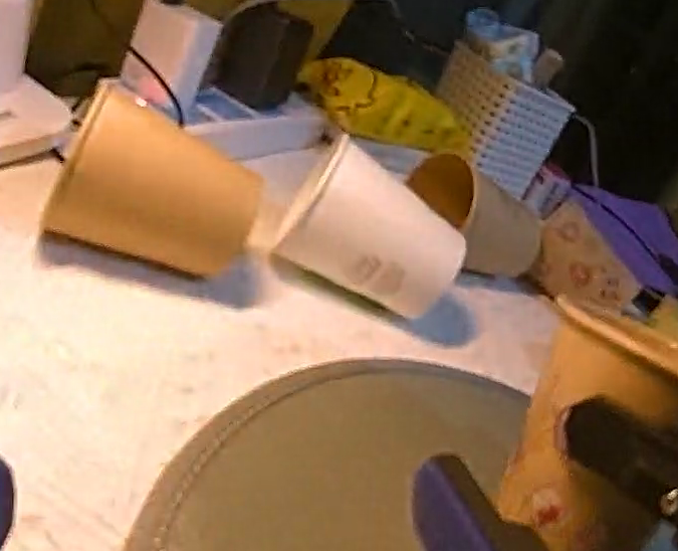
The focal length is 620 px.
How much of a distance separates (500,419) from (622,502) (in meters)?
0.13

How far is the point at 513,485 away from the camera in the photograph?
18.0 centimetres

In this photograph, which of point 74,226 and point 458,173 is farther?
point 458,173

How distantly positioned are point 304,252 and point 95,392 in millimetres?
127

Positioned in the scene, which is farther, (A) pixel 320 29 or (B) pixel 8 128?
(A) pixel 320 29

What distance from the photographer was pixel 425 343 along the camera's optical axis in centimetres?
31.3

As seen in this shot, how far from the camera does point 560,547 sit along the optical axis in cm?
16.0

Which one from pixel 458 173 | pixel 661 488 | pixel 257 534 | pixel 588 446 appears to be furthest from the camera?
pixel 458 173

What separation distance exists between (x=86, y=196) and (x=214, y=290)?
0.07 m

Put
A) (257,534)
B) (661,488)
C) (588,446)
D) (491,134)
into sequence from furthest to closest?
(491,134), (257,534), (588,446), (661,488)

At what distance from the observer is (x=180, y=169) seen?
8.94 inches

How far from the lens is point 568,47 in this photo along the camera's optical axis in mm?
1142

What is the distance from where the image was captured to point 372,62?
1.806 feet

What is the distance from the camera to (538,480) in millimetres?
168

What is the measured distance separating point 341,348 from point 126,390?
0.11m

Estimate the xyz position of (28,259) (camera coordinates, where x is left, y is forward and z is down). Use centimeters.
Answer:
(12.1, 22.0, -0.7)

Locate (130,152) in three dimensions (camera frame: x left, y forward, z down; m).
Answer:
(0.076, 0.215, -0.046)

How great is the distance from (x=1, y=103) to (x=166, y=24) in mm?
101

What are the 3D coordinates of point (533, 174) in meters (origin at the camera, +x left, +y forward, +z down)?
(-0.190, 0.568, -0.096)

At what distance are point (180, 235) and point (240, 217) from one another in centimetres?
2.5

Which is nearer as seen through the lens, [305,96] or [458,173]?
[458,173]

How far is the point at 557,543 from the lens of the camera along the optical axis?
0.16 metres

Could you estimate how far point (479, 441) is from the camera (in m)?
0.26
